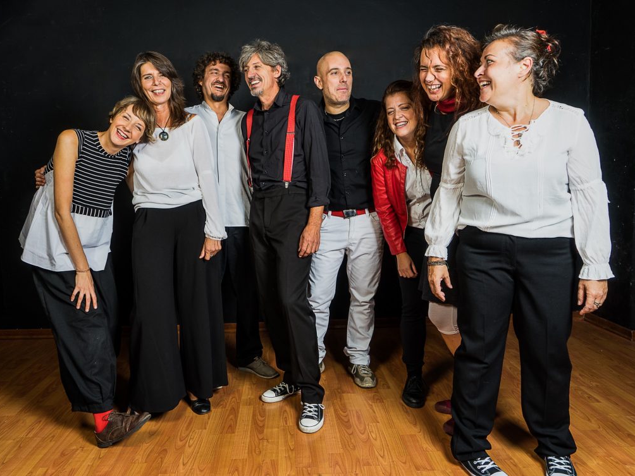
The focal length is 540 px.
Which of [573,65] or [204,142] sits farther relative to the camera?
[573,65]

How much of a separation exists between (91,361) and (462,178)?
1.73 m

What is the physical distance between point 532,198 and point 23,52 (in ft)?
11.4

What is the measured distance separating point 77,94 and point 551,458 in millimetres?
3550

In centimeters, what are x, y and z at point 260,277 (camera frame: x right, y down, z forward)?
(-28, 20, 269)

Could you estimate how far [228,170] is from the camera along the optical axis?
3045 mm

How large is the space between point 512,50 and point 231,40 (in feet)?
7.68

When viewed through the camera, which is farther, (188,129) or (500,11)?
(500,11)

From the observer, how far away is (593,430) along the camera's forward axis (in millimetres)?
2379

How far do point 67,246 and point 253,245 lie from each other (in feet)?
2.78

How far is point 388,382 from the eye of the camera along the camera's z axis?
9.74ft

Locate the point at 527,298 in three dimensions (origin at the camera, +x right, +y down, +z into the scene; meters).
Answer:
(0.77, 0.22, 1.97)

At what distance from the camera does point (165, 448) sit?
91.8 inches

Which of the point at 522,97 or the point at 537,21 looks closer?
the point at 522,97

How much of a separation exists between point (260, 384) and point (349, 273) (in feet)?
2.60

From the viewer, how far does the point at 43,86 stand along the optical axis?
145 inches

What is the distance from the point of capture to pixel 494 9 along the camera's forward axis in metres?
3.81

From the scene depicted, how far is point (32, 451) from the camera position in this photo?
233cm

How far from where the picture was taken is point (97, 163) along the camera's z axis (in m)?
2.32

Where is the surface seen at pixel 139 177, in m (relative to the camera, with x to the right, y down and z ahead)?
(-0.82, -0.28, 2.48)

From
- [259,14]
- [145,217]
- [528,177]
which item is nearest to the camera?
[528,177]

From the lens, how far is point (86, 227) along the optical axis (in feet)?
7.73

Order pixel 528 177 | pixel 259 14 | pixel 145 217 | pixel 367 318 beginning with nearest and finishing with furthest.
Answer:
pixel 528 177
pixel 145 217
pixel 367 318
pixel 259 14
